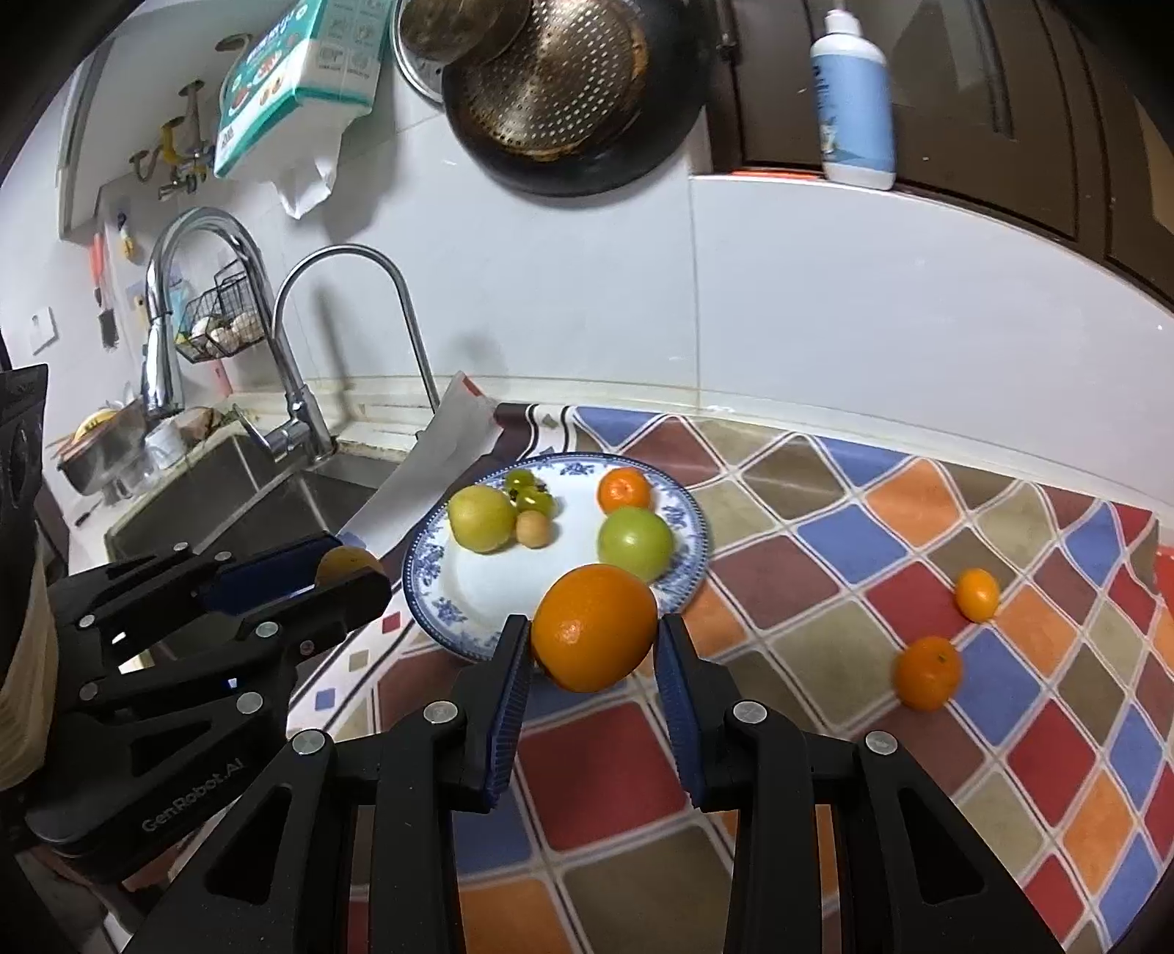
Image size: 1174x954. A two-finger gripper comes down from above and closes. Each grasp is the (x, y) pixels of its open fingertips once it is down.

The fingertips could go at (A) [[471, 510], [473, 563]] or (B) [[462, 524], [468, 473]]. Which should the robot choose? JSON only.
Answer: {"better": "A", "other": "finger_hits_object"}

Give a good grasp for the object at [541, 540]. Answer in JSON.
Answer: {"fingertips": [[443, 542], [562, 520]]}

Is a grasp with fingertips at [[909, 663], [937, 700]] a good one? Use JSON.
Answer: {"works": false, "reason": "too_narrow"}

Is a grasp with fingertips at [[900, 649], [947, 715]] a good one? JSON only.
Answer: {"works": true}

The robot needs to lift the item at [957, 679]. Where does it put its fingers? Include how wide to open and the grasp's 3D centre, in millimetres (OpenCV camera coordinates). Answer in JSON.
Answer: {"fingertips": [[883, 652], [955, 717]], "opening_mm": 63, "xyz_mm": [181, 100, 188]}

